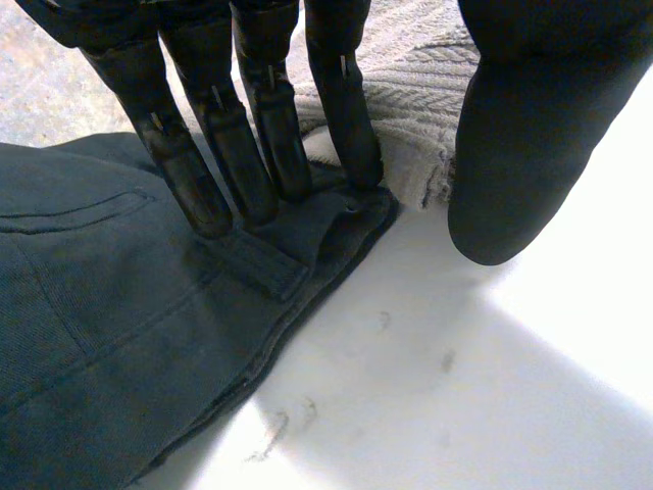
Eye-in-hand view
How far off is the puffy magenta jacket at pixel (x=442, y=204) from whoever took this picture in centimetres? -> can't see any puffy magenta jacket
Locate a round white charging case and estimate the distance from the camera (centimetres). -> no round white charging case visible
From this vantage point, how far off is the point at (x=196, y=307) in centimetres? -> 13.6
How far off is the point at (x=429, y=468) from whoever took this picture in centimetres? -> 8.8
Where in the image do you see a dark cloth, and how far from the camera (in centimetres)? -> (x=102, y=315), 12.7 centimeters
